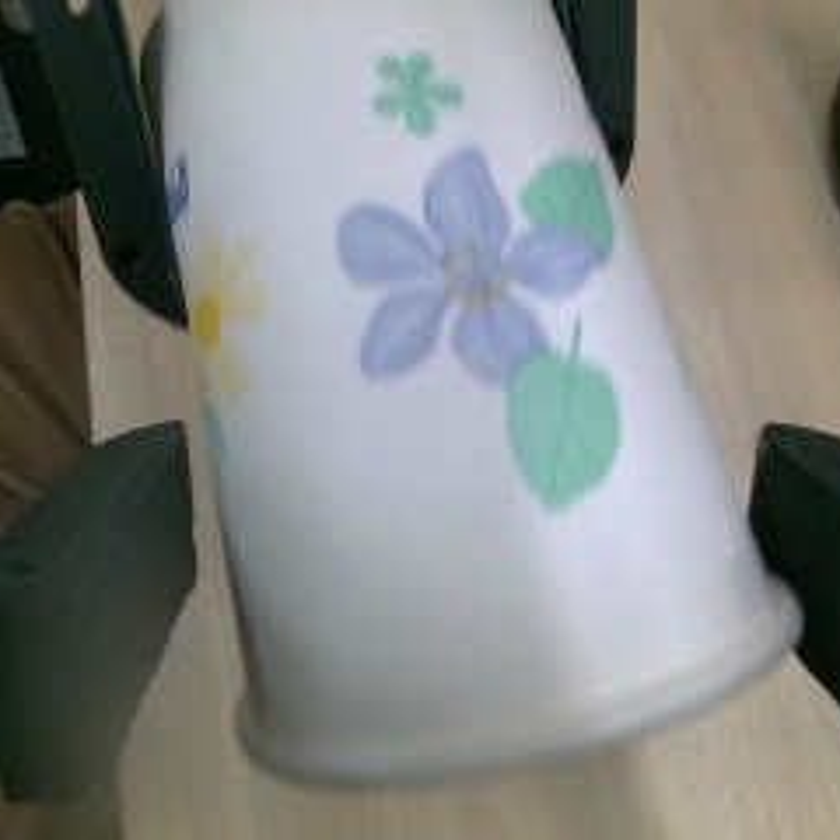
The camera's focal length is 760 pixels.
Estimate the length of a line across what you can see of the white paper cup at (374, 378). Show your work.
True span ≈ 4.8 cm
Edges: (207, 403), (674, 336)
Span in pixels = √((674 - 207)² + (403 - 336)²) = 472 px
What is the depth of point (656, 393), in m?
0.072
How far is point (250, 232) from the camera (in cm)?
7.4
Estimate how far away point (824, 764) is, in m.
0.149
